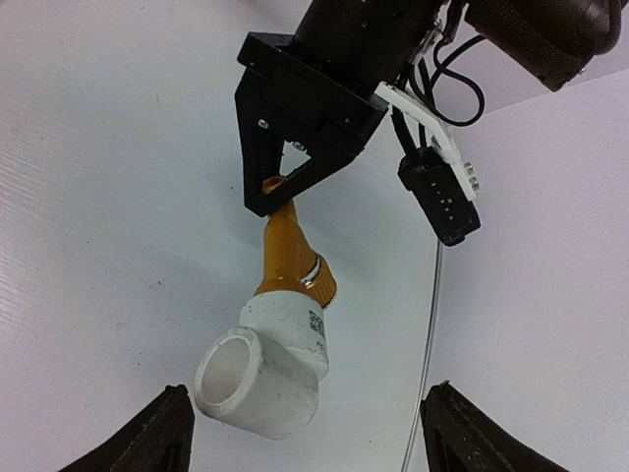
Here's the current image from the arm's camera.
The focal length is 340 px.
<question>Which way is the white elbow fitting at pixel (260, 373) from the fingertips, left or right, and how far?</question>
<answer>Left: 1.8cm</answer>
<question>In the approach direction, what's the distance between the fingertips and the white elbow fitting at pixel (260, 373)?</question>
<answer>Around 1.4cm</answer>
